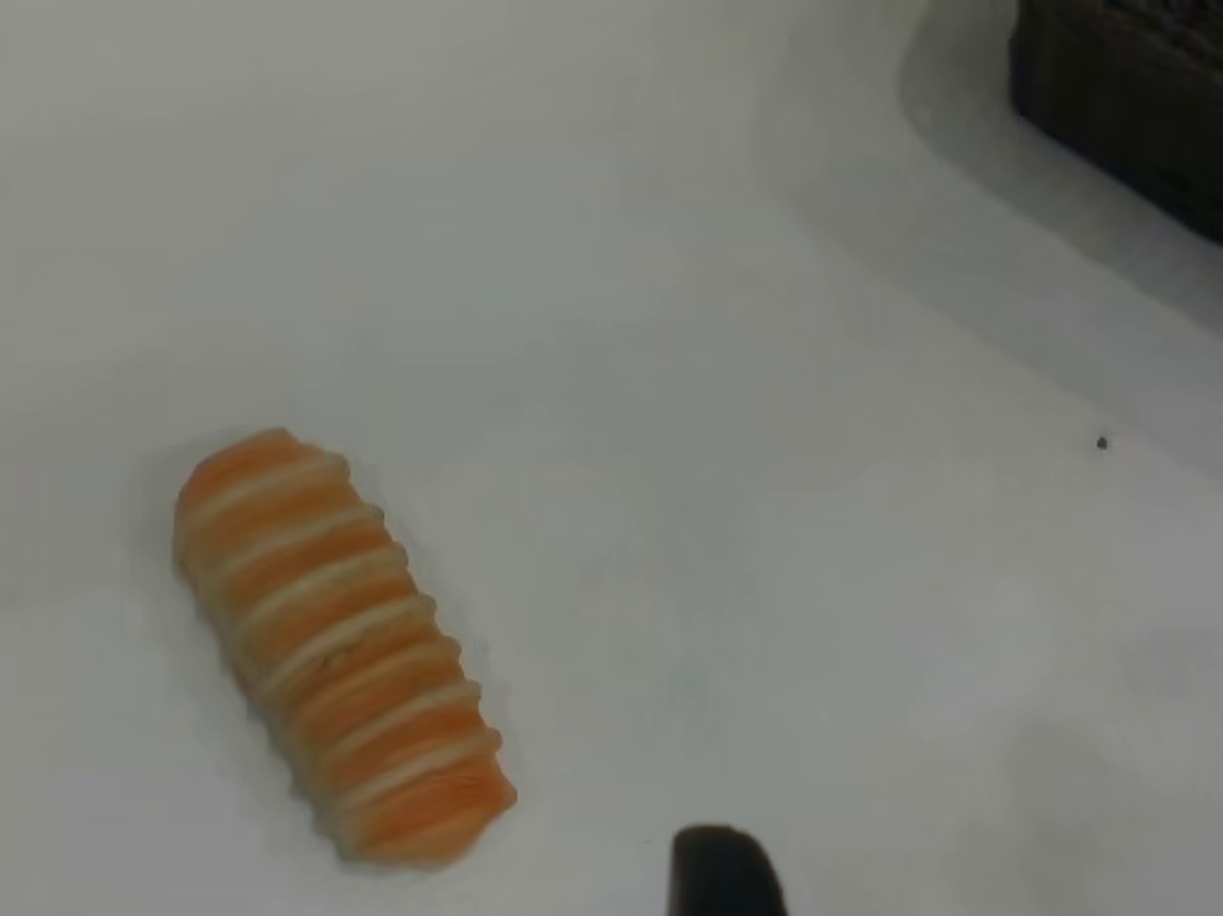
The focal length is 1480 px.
What is the true length of the bread, not its size in pixels? A rough figure will do.
Answer: Approximately 15 cm
What would you say the width of the bread is? A rough figure will do.
Answer: Approximately 7 cm
Which is the far one, the bread or the basket?
Answer: The basket
